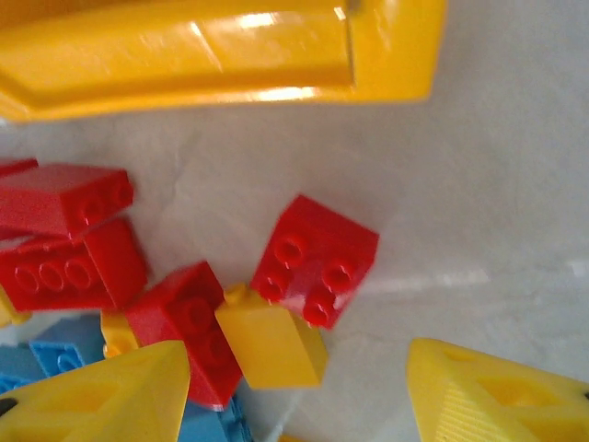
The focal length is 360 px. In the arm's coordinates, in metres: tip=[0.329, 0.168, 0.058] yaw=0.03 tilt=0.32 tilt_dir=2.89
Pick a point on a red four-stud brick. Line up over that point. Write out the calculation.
Red four-stud brick: at (313, 259)
Going straight down, the gripper lands at: (317, 309)
Offset right in the image ≈ -0.001 m
Offset up in the image ≈ 0.017 m
Image right, in the arm's axes = (cos(yaw), sin(yaw)) = (cos(0.03), sin(0.03)) = (1.000, 0.030)
Image up, in the arm's axes = (-sin(yaw), cos(yaw)) = (-0.030, 1.000)
Move = offset right · image right + offset up · image up = -0.001 · (1.000, 0.030) + 0.017 · (-0.030, 1.000) = (-0.002, 0.017) m
New position = tip + move = (0.329, 0.168) + (-0.002, 0.017) = (0.327, 0.185) m
Length of the move = √((-0.002)² + 0.017²) = 0.017 m
Lined up before the move (within 0.02 m)? 0.017 < 0.02, so yes
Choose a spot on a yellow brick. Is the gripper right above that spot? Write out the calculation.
Yellow brick: at (271, 345)
Going straight down, the gripper lands at: (317, 309)
Offset right in the image ≈ -0.019 m
Offset up in the image ≈ -0.024 m
Image right, in the arm's axes = (cos(yaw), sin(yaw)) = (cos(0.03), sin(0.03)) = (1.000, 0.030)
Image up, in the arm's axes = (-sin(yaw), cos(yaw)) = (-0.030, 1.000)
Move = offset right · image right + offset up · image up = -0.019 · (1.000, 0.030) + (-0.024) · (-0.030, 1.000) = (-0.018, -0.025) m
New position = tip + move = (0.329, 0.168) + (-0.018, -0.025) = (0.311, 0.143) m
Length of the move = √((-0.018)² + (-0.025)²) = 0.031 m
Lined up (within 0.02 m)? 0.031 ≥ 0.02, so no
